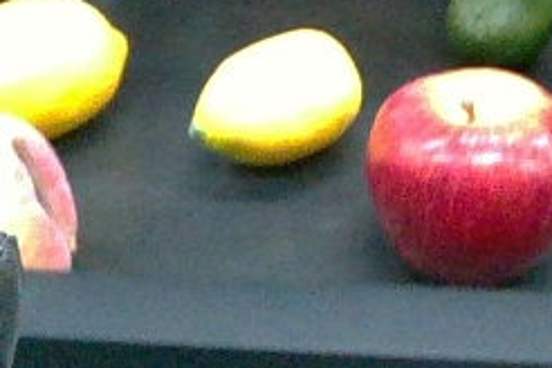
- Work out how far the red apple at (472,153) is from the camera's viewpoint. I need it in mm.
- 319 millimetres.
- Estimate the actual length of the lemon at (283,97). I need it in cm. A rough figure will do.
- 8 centimetres.
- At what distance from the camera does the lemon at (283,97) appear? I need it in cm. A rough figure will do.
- 40 centimetres.
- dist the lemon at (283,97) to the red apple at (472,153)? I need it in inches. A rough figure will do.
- 4 inches.
